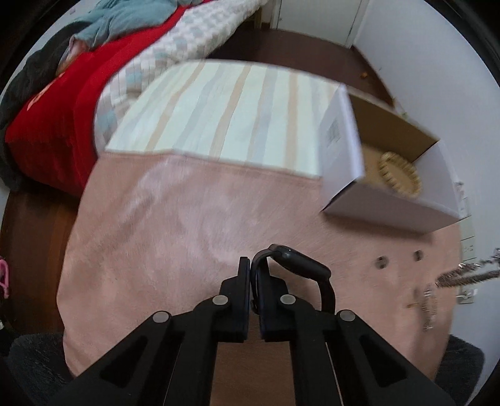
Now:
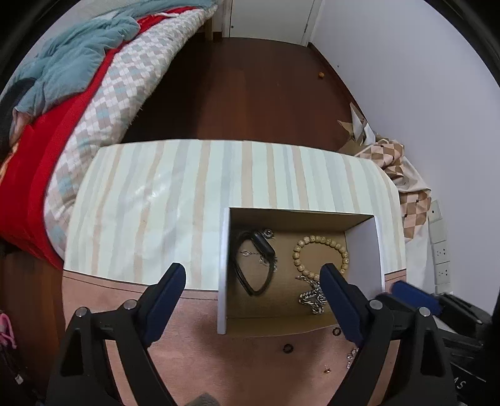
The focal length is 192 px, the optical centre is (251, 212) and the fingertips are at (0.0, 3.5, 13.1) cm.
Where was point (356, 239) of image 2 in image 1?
[425, 164]
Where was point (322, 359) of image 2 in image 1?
[406, 290]
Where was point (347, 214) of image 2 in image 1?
[420, 131]
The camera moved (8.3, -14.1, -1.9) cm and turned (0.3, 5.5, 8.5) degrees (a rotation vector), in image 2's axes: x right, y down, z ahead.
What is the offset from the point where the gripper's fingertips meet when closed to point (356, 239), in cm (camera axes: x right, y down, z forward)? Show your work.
Match in image 1: (425, 164)
Lens distortion: too large to triangulate
Depth by eye ≈ 22.9 cm
Right of the camera ≈ 14.2 cm
Down from the camera ≈ 3.7 cm
Offset = (right, down, depth) - fingertips = (14.2, 3.7, 22.9) - (0.0, 3.5, 13.1) = (14.2, 0.2, 9.8) cm
Between the fingers? no
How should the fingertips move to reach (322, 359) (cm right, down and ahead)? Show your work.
Match in image 1: (406, 290)
Lens distortion: too large to triangulate
Depth by eye ≈ 19.4 cm
Right of the camera ≈ 9.8 cm
Down from the camera ≈ 20.4 cm
Offset = (right, down, depth) - fingertips = (9.8, 20.4, 19.4) - (0.0, 3.5, 13.1) = (9.8, 16.9, 6.3) cm
Between the fingers? no
